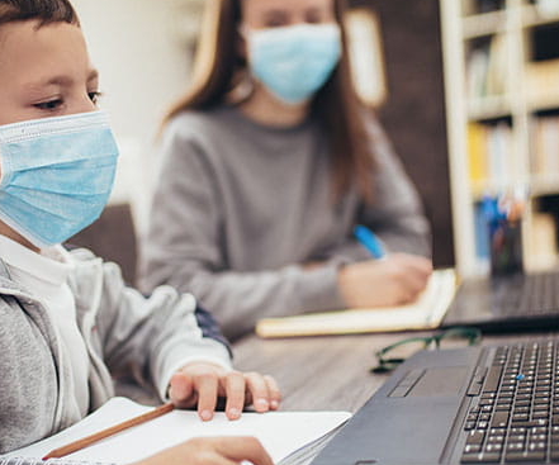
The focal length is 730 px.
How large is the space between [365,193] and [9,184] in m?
1.10

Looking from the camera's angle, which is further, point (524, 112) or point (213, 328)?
point (524, 112)

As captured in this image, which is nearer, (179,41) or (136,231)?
(136,231)

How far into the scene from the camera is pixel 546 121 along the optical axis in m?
3.45

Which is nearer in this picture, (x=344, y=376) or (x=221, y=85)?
(x=344, y=376)

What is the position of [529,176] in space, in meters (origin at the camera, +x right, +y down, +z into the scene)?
(1.17, -0.26, 3.46)

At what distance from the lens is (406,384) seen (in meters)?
0.81

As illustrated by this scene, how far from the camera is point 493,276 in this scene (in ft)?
5.16

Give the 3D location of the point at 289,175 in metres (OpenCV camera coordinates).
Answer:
(0.02, -0.13, 1.74)

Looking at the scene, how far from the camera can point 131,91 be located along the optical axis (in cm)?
463

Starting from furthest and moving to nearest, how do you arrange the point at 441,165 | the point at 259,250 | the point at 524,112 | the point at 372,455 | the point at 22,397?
the point at 441,165, the point at 524,112, the point at 259,250, the point at 22,397, the point at 372,455

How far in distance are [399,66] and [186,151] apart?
4.04 metres

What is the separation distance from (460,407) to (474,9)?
3.36m

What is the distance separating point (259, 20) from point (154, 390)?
0.99 meters

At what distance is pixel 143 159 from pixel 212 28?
2957 mm

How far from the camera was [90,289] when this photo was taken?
36.4 inches

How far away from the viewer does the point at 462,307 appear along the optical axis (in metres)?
1.26

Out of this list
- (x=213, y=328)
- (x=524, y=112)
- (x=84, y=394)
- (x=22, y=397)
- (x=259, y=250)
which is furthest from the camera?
(x=524, y=112)

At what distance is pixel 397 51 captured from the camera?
5413mm

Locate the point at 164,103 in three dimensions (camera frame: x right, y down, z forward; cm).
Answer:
(-80, -90, 513)

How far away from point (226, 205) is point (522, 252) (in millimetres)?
669

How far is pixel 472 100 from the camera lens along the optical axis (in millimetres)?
3550

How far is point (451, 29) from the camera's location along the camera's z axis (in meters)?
3.53
